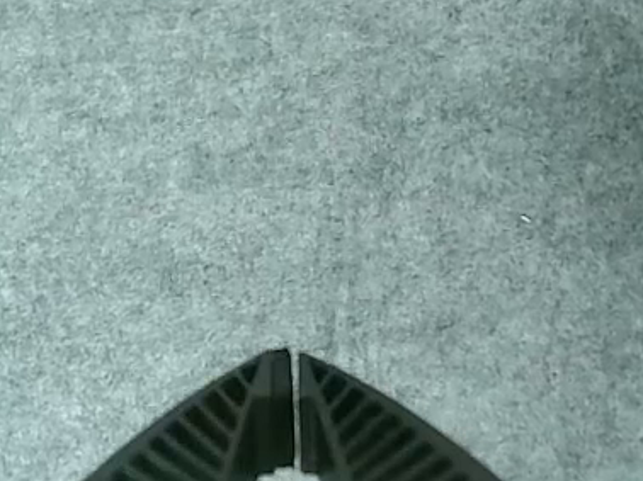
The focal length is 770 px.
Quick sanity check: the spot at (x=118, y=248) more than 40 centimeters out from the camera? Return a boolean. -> False
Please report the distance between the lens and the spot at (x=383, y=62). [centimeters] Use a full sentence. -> In this image, the depth of the spot at (x=383, y=62) is roughly 29.3 centimeters.
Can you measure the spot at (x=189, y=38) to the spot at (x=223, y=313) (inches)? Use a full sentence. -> From the spot at (x=189, y=38) to the spot at (x=223, y=313) it is 4.4 inches.
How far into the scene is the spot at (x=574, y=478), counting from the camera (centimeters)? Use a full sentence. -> The spot at (x=574, y=478) sits 27.2 centimeters from the camera.
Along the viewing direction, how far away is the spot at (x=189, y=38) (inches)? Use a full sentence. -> From the lens, the spot at (x=189, y=38) is about 12.3 inches away.
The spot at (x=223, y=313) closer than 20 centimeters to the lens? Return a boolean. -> False
